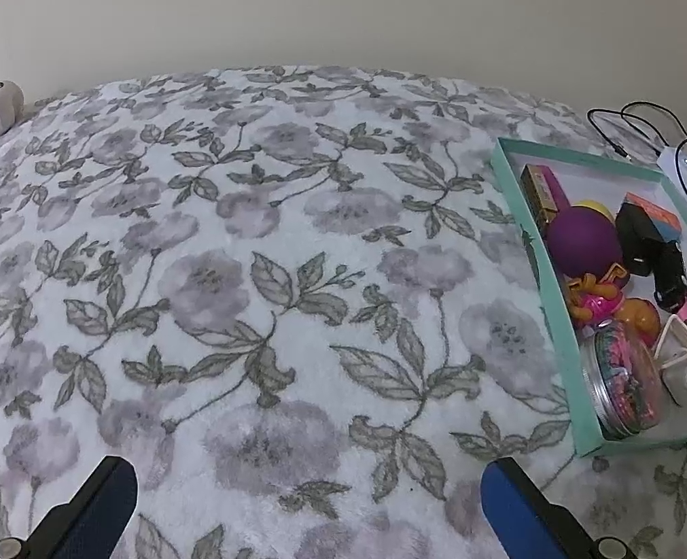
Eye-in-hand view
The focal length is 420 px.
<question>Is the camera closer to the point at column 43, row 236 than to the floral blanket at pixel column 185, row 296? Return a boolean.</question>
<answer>False</answer>
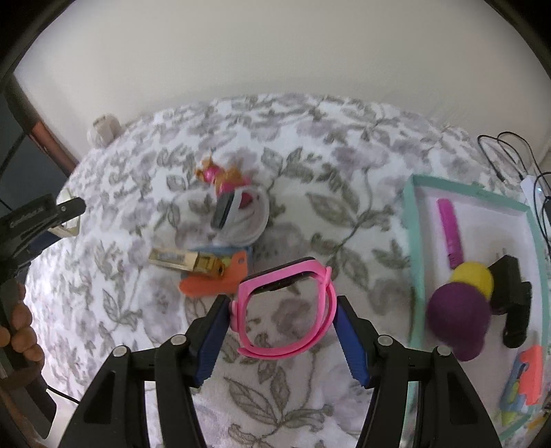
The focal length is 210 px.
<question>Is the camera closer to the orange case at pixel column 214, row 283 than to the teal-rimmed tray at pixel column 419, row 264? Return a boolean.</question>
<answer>False</answer>
